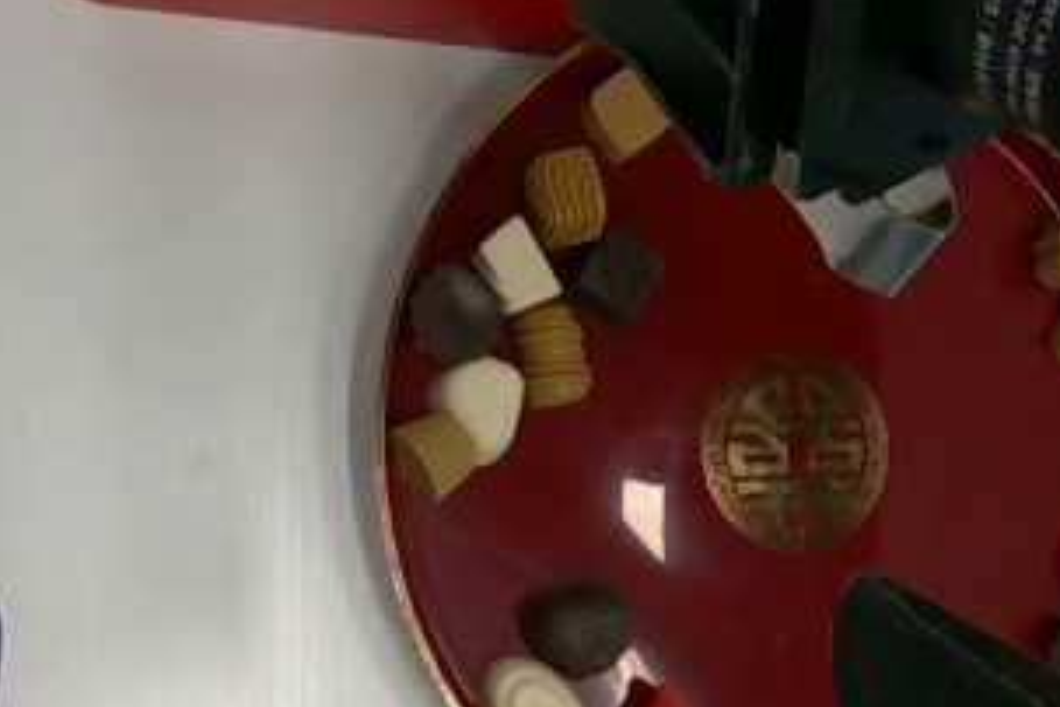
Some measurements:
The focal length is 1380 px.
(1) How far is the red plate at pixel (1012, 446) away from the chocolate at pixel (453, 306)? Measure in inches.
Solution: Approximately 8.6in.
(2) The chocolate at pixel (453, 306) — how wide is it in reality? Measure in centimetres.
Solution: It's about 2.7cm across.
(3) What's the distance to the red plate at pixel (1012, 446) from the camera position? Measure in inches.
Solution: About 19.3in from the camera.
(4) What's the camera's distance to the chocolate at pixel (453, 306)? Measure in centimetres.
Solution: Roughly 41.4cm.
